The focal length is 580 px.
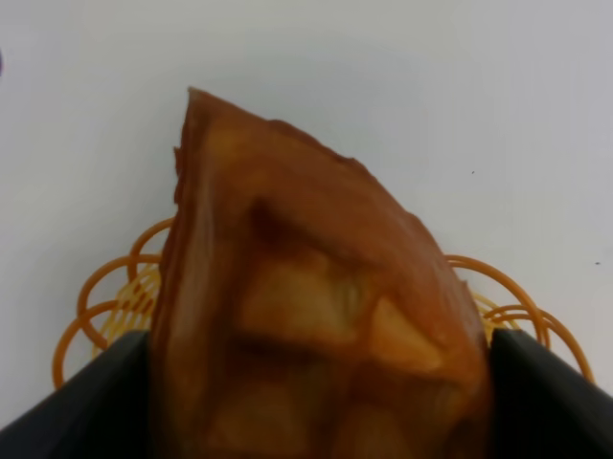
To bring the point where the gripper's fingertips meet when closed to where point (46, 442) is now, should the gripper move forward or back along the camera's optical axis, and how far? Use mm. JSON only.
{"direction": "back", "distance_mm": 20}

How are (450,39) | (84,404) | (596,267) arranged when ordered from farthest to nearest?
(450,39) → (596,267) → (84,404)

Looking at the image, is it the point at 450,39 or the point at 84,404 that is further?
the point at 450,39

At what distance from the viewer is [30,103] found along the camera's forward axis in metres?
0.301

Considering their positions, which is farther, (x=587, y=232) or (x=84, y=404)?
(x=587, y=232)

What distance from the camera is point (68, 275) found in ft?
0.873

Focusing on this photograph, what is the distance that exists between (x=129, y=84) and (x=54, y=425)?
227mm

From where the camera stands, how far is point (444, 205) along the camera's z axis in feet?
0.824

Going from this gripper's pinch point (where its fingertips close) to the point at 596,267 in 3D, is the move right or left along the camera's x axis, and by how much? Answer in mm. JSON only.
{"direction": "right", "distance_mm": 113}

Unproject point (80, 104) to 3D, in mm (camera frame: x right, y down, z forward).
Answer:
(-114, -65, 296)

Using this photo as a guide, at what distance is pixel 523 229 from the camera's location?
0.799 ft

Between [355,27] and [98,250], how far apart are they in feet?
0.539

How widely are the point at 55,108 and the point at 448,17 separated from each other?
20.2cm

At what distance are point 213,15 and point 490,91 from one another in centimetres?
14.5

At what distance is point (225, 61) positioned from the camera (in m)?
0.292

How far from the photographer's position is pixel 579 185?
247 mm

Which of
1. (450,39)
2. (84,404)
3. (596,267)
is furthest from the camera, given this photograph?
(450,39)

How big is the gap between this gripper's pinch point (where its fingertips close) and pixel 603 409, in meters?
0.051

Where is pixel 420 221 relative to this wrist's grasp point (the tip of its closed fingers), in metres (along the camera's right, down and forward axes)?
(0.045, -0.036, 0.129)

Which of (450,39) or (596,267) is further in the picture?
(450,39)

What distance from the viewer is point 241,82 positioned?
286mm

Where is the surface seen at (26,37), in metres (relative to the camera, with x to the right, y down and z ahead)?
(-0.151, -0.106, 0.316)

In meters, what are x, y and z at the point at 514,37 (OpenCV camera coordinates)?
(0.099, -0.092, 0.273)

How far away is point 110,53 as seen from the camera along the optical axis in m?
0.304

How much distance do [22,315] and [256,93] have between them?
0.149 meters

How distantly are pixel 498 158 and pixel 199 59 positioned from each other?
0.154 m

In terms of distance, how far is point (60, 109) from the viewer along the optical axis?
0.297 metres
